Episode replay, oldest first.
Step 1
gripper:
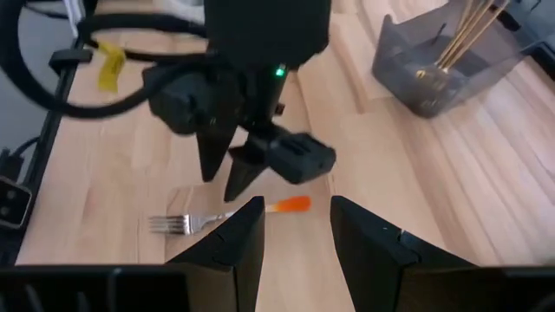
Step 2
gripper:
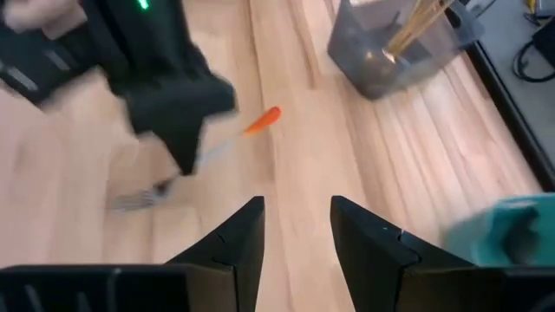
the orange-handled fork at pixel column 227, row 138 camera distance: 348 millimetres
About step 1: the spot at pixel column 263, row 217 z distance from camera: 88 millimetres
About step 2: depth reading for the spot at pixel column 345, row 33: 391 millimetres
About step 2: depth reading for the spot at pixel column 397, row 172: 370 millimetres
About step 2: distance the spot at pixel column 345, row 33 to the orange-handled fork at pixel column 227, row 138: 221 millimetres
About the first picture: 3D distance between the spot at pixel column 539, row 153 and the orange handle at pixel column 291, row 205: 329 millimetres
